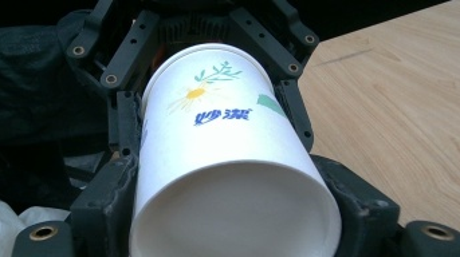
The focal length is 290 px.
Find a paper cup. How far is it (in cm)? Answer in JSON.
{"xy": [238, 224], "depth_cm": 7.2}
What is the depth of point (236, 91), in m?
0.084
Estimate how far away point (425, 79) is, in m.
0.338
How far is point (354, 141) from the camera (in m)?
0.297
